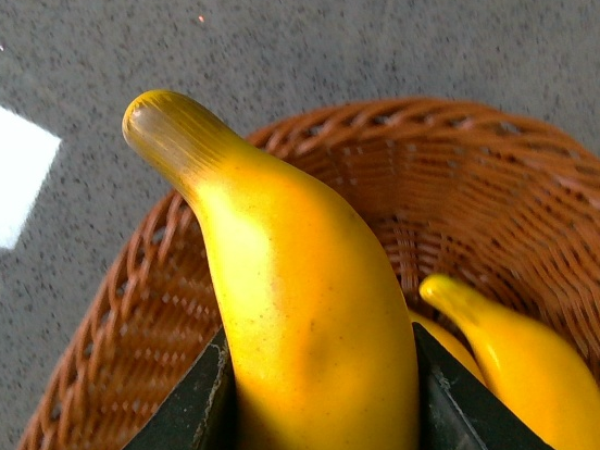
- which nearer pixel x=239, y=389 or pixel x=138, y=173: Pixel x=239, y=389
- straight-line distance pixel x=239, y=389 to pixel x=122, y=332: 4.0 inches
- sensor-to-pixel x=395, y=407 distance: 2.9 inches
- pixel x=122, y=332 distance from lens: 6.4 inches
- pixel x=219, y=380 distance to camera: 3.0 inches
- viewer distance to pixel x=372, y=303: 3.0 inches
